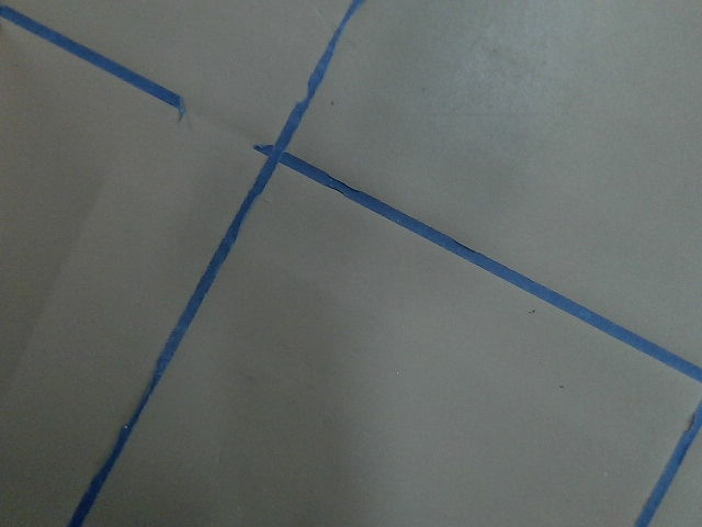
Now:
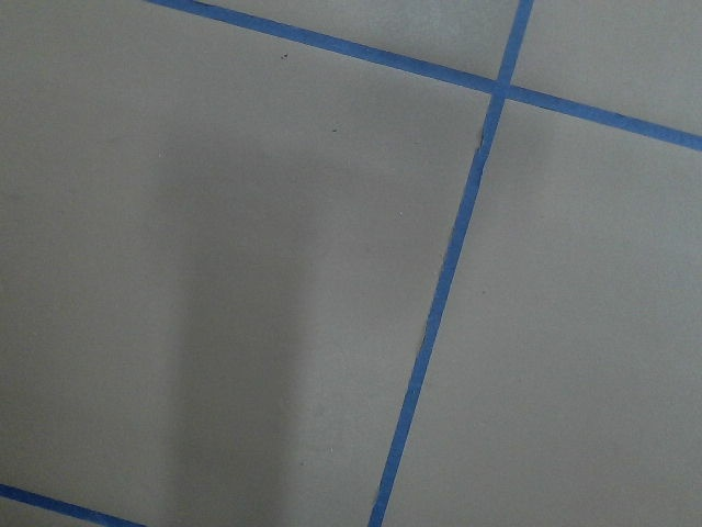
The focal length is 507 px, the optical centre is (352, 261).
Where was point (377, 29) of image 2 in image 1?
[618, 306]
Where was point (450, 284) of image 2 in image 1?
out of view
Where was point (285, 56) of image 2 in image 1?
[531, 310]
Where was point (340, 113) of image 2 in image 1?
[569, 372]
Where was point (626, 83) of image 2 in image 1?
out of view
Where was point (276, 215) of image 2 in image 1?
[490, 450]
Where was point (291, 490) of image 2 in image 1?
out of view
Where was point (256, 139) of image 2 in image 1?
[487, 377]
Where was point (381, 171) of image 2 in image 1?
[594, 432]
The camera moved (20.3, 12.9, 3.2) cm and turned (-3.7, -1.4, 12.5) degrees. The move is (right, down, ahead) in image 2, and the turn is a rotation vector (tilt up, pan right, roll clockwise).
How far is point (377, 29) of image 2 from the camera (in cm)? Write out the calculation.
In image 1: (618, 306)
Lens distortion: small
Corrected for the turn = (618, 306) rotated by (3.7, 1.4, -12.5) degrees = (634, 213)
Shift in x = 634 - 377 = 257 px
Pixels from centre = 634 - 352 = 282 px
Depth = (focal length * move right - pixels from centre * move ahead) / shift = (507 * 20.3 - 282 * 3.2) / 257 = (10292.1 - 902.4) / 257 = 9389.7 / 257 = 36.5 cm
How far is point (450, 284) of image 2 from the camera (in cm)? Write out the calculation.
In image 1: out of view, so can't triangulate
Depth ≈ 37.7 cm
